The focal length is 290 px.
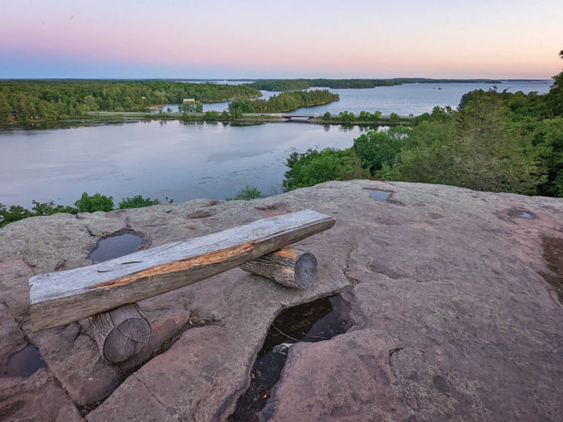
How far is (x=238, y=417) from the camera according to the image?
2.47 meters

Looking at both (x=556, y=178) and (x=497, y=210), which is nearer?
(x=497, y=210)

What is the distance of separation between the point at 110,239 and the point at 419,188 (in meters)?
8.50

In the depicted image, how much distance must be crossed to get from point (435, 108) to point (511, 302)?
5414cm

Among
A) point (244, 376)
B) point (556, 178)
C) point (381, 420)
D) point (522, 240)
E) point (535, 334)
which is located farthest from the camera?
point (556, 178)

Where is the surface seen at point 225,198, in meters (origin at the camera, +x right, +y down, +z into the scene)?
(-5.56, -1.23, 29.39)

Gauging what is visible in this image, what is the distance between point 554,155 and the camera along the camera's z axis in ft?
51.0

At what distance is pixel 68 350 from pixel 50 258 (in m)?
2.84

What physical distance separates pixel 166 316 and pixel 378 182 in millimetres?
8044

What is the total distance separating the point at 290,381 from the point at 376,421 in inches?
30.9

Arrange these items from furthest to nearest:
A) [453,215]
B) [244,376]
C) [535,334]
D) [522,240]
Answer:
[453,215], [522,240], [535,334], [244,376]

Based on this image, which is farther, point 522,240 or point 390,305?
point 522,240

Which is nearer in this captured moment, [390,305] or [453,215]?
[390,305]

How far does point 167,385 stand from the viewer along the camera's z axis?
267cm

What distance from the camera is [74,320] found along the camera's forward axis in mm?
2767

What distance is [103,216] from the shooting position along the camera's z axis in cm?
741

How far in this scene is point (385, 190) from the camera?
887cm

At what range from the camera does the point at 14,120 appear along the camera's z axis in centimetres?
6773

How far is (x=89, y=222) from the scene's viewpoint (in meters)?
6.95

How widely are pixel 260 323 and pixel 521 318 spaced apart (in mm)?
3179

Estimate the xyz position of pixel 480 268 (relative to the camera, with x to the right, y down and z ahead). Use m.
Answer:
(3.21, 0.92, 4.79)

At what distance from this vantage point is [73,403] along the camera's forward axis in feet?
8.36

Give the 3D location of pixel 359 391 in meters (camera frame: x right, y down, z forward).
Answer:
(0.69, 1.60, 2.62)
